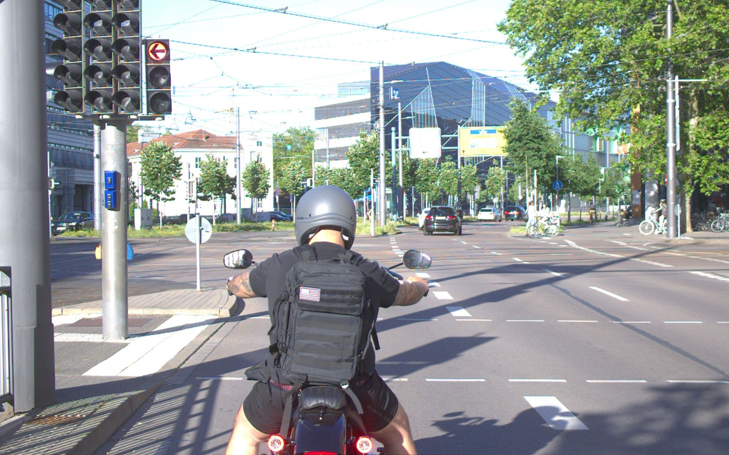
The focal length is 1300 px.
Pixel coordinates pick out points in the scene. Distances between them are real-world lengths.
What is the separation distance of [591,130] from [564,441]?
199ft

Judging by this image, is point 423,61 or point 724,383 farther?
point 423,61

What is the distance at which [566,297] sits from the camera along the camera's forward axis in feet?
68.7

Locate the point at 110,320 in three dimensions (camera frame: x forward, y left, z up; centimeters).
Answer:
(1651, 322, -117)

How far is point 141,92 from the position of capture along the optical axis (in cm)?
1380

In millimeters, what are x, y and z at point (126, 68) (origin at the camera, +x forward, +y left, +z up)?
(13775, 2516, 1673)

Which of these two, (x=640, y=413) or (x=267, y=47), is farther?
(x=267, y=47)

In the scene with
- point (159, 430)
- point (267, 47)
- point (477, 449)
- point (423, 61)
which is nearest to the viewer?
point (477, 449)

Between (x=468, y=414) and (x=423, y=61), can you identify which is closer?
(x=468, y=414)

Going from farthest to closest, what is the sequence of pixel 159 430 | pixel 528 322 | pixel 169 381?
pixel 528 322, pixel 169 381, pixel 159 430

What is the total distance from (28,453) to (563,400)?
180 inches

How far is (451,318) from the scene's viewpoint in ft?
57.3

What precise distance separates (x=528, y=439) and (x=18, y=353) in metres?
3.38

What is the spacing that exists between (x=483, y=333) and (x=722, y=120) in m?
51.0

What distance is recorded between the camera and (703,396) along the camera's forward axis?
10743mm

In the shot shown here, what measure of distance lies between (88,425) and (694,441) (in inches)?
155

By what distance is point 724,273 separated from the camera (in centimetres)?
2810

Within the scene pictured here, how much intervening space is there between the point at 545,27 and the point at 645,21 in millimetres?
5503

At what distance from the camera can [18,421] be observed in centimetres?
838

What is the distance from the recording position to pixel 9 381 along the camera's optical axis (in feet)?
27.5

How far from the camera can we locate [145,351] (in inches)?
518

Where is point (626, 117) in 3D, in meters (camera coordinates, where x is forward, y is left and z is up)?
(63.88, -12.83, 5.37)

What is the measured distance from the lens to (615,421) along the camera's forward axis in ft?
30.7
